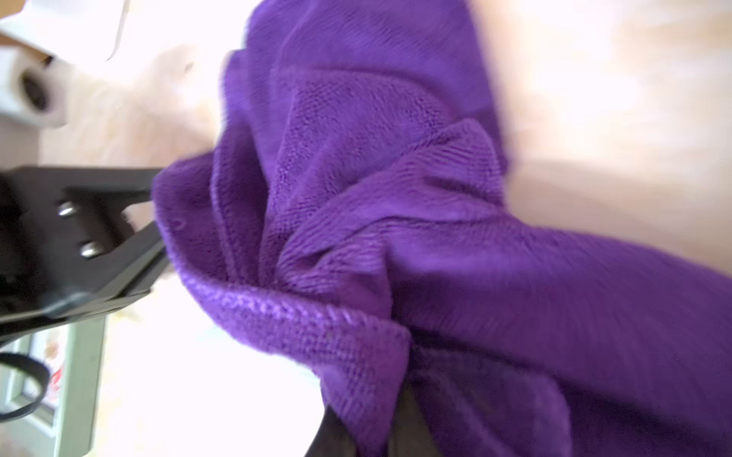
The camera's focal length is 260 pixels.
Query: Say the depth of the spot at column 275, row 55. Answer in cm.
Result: The z-distance from the camera to the spot at column 275, row 55 is 11.4 cm.
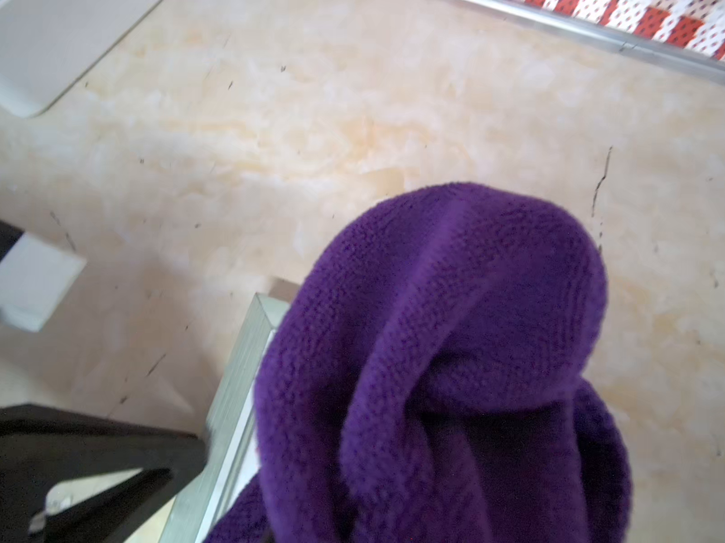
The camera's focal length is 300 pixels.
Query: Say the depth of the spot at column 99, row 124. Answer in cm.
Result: The z-distance from the camera to the spot at column 99, row 124 is 26.4 cm.
